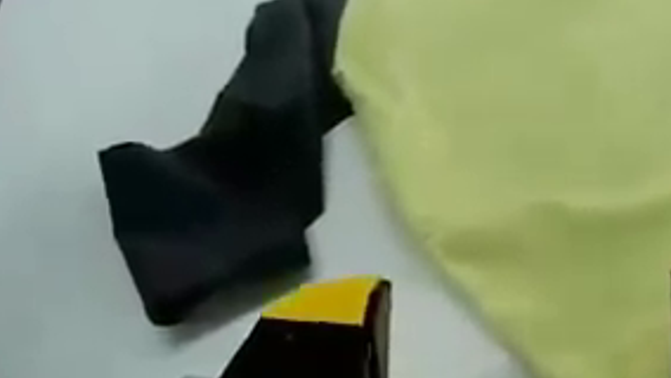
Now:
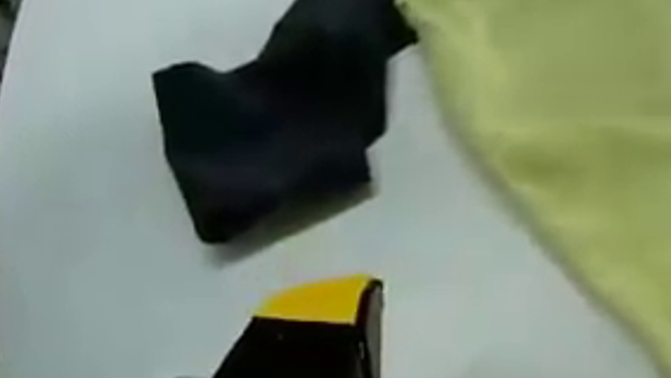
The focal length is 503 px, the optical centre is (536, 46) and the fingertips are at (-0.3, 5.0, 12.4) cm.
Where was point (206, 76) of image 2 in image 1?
[148, 155]
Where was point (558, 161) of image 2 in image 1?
[501, 242]
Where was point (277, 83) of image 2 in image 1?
[216, 163]
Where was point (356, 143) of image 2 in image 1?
[295, 225]
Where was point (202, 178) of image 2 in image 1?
[149, 259]
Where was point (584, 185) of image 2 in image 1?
[529, 265]
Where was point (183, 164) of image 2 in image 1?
[131, 244]
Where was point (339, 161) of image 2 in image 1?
[277, 245]
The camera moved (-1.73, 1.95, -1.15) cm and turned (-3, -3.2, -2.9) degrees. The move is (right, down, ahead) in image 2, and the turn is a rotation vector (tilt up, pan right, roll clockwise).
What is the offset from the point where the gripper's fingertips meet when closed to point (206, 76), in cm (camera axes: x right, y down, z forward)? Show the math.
Same point in image 1: (148, 155)
Lens distortion: too large to triangulate
Depth ≈ 21.8 cm
Right of the camera ≈ -16.9 cm
Down from the camera ≈ 1.6 cm
From the fingertips = (right, down, depth) − fingertips = (-16.9, 1.6, 21.8) − (-0.3, 5.0, 12.4) = (-16.6, -3.4, 9.4) cm
Would the fingertips close on that exact spot? no
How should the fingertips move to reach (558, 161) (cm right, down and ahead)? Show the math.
Same point in image 1: (501, 242)
Lens distortion: too large to triangulate
Depth ≈ 21.3 cm
Right of the camera = (x − centre x) × depth ÷ focal length = (558 − 536) × 21.3 ÷ 503 = 0.9 cm
Down from the camera = (y − centre y) × depth ÷ focal length = (161 − 46) × 21.3 ÷ 503 = 4.9 cm
From the fingertips = (right, down, depth) − fingertips = (0.9, 4.9, 21.3) − (-0.3, 5.0, 12.4) = (1.2, -0.1, 8.9) cm
Would the fingertips close on that exact spot? no
